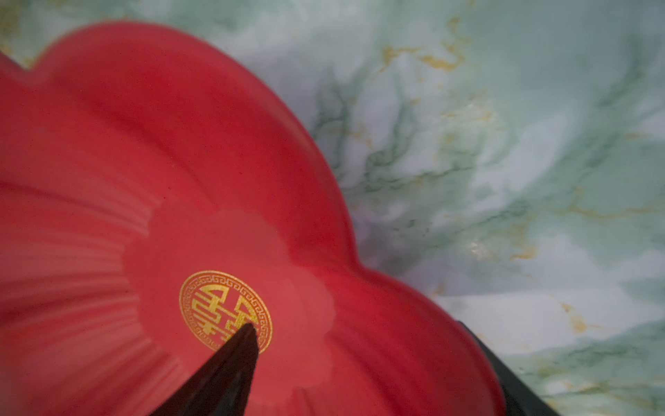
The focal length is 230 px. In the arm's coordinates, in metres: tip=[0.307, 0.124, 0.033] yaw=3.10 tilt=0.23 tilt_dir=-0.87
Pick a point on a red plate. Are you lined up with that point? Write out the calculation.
Red plate: pixel (176, 228)
Where the gripper would land: (353, 298)
Gap right in the image ≈ -0.084 m
Gap up in the image ≈ 0.034 m
Image right, in the arm's axes = (cos(yaw), sin(yaw)) = (cos(3.10), sin(3.10)) = (-0.999, 0.042)
Image up, in the arm's axes = (-sin(yaw), cos(yaw)) = (-0.042, -0.999)
Move = gap right × image right + gap up × image up = -0.084 × (-0.999, 0.042) + 0.034 × (-0.042, -0.999) = (0.082, -0.037) m
Target = tip + move = (0.307, 0.124) + (0.082, -0.037) = (0.389, 0.087) m
Distance to move = √(0.082² + (-0.037)²) = 0.090 m
Lined up (within 0.02 m)? 0.090 ≥ 0.02, so no
